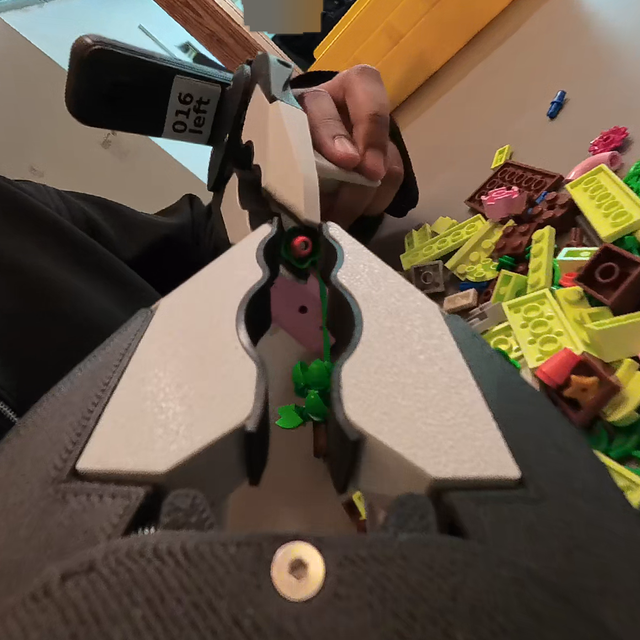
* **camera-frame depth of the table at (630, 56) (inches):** 8.5
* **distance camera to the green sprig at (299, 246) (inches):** 5.7
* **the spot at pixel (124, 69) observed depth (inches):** 8.3
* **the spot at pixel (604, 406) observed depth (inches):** 5.0
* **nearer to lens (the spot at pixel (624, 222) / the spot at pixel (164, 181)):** spot at pixel (624, 222)
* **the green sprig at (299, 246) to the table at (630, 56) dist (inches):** 8.2
